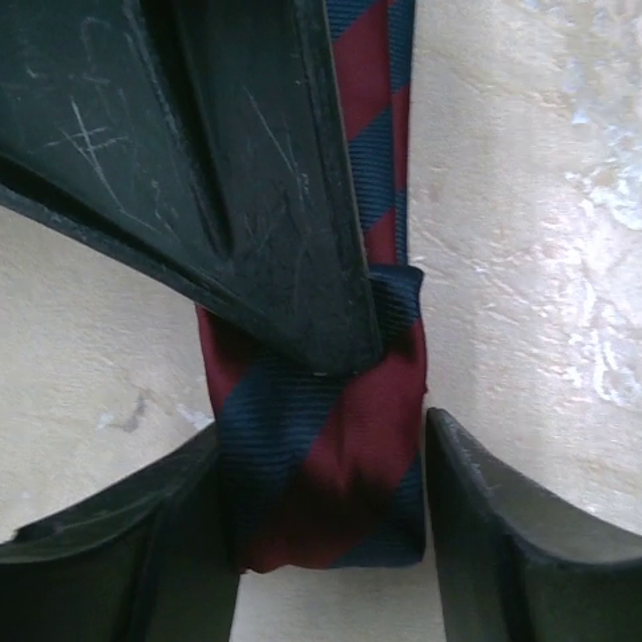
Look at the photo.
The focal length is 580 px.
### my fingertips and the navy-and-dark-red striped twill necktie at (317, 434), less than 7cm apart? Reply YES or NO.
YES

